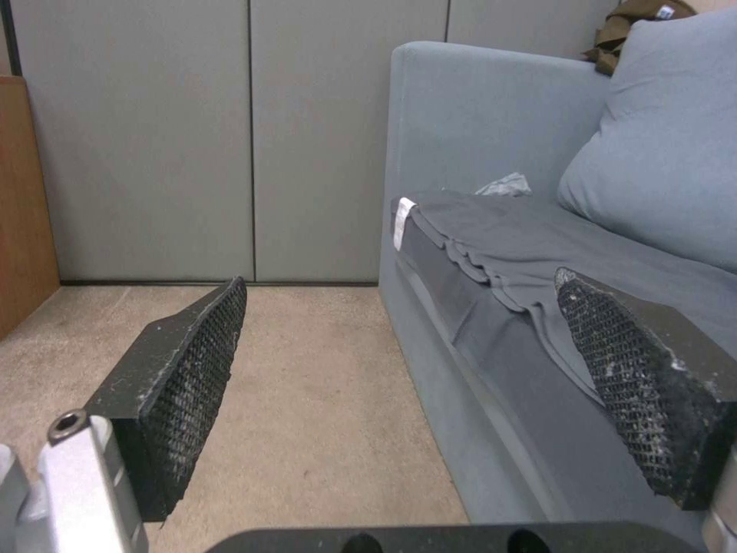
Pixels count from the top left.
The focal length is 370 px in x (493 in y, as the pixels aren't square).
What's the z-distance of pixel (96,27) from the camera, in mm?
846
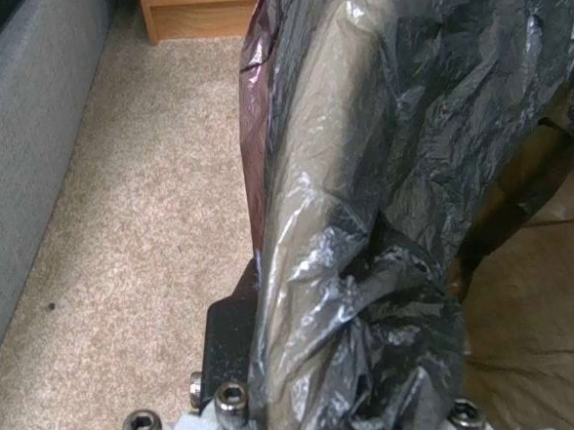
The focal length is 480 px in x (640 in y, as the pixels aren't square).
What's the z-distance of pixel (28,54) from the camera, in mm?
600
